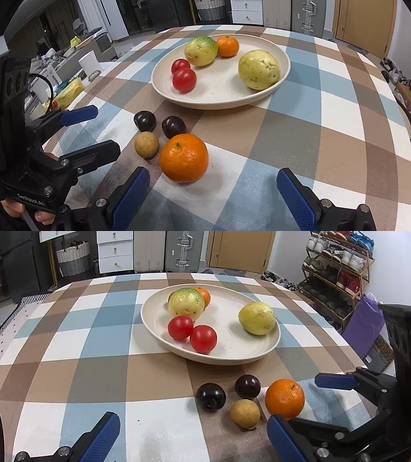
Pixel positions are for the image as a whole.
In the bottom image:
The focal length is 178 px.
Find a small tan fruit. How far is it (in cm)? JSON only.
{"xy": [244, 413], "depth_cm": 13.4}
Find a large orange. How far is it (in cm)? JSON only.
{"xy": [284, 398], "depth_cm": 13.5}
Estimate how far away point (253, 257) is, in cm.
183.6
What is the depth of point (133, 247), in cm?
123.4
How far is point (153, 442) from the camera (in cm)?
12.3
